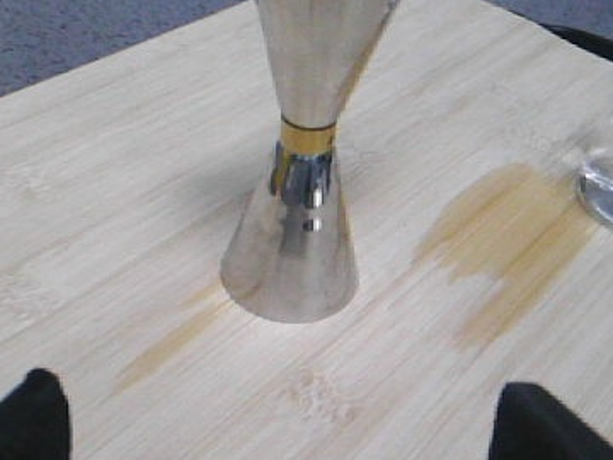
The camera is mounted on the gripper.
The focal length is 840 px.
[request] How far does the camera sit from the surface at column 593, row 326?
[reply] 24.8 cm from the camera.
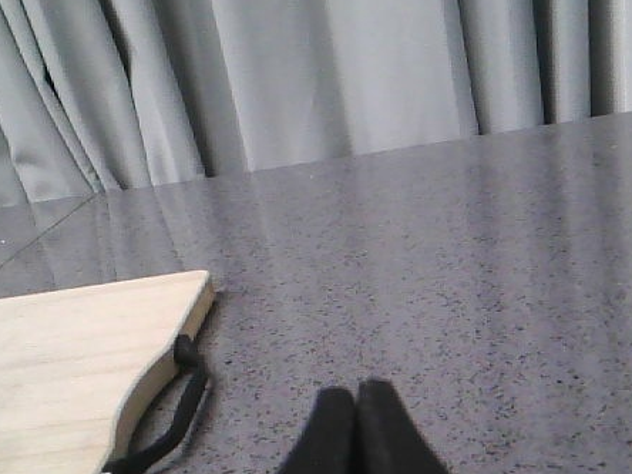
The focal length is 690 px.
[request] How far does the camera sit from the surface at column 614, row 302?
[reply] 33.5 cm from the camera.
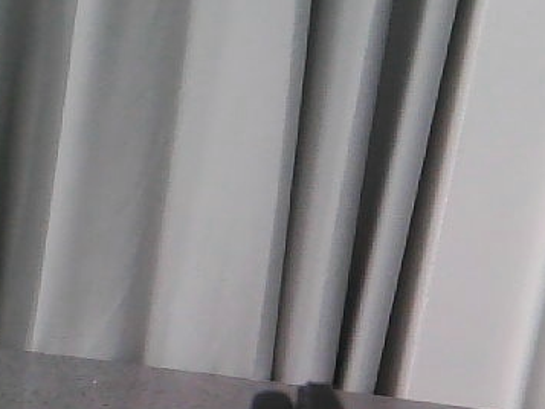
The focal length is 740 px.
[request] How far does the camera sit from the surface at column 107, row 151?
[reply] 74.4 cm from the camera.
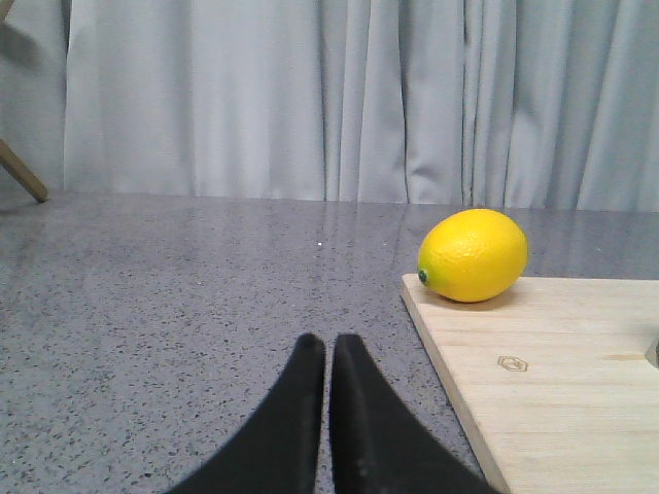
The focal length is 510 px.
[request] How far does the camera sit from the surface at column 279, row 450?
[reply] 7.0 cm from the camera.
